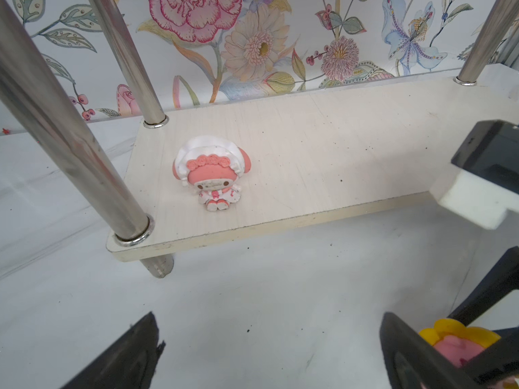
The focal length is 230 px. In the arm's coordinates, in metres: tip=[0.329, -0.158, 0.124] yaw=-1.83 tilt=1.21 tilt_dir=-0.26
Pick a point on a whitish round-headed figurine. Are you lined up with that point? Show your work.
Whitish round-headed figurine: pixel (211, 163)
Spot straight below the gripper: (270, 372)
Gap right in the image ≈ -0.042 m
Gap up in the image ≈ 0.102 m
Image right, in the arm's axes = (cos(yaw), sin(yaw)) = (cos(-1.83), sin(-1.83)) = (-0.256, -0.967)
Image up, in the arm's axes = (-sin(yaw), cos(yaw)) = (0.967, -0.256)
Move = gap right · image right + gap up · image up = -0.042 · (-0.256, -0.967) + 0.102 · (0.967, -0.256) = (0.109, 0.015) m
New position = tip + move = (0.329, -0.158) + (0.109, 0.015) = (0.438, -0.143) m
Distance to move = √(0.109² + 0.015²) = 0.110 m
Lined up (within 0.02 m)? 0.110 ≥ 0.02, so no
